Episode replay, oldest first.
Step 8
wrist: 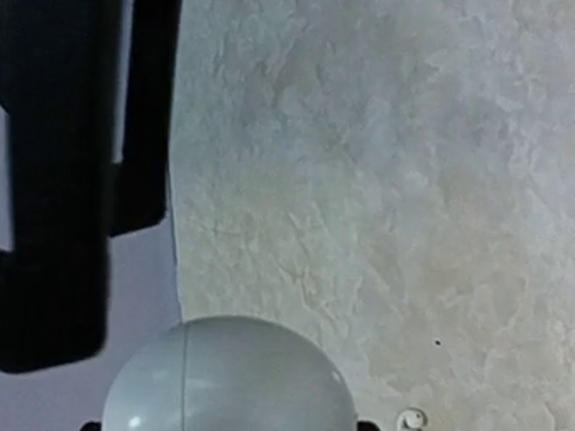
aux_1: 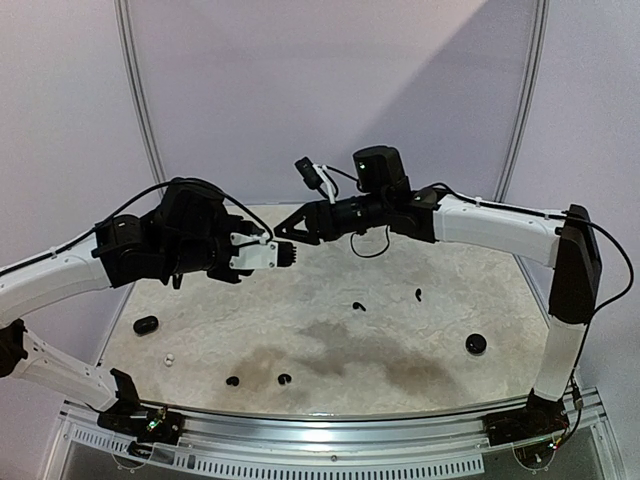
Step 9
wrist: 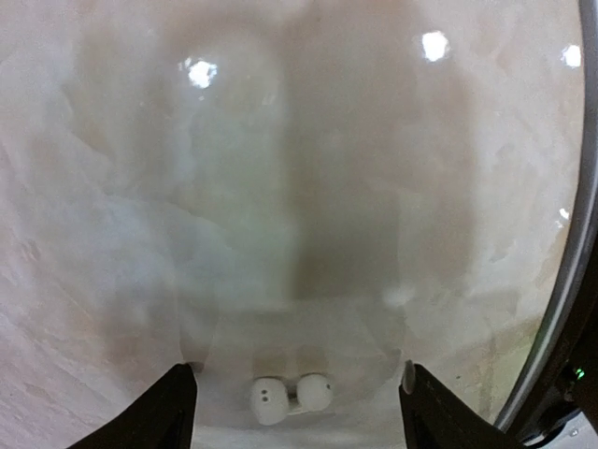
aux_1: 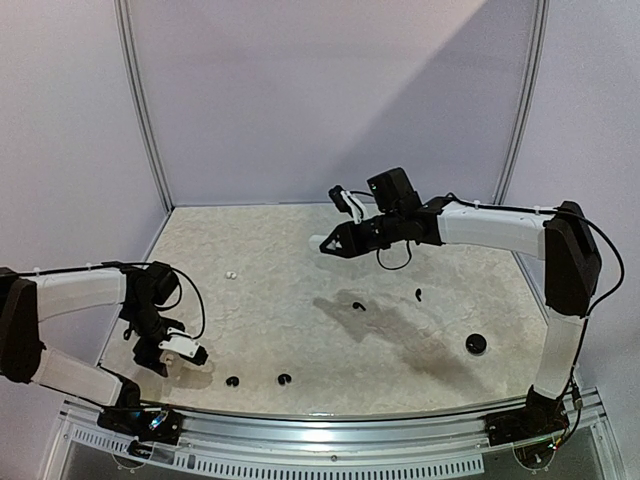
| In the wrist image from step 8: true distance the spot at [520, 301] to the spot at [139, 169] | 0.276 meters |
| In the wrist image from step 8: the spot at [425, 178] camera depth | 0.373 meters |
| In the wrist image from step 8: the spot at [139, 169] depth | 0.122 meters |
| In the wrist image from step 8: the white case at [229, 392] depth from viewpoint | 0.075 meters |
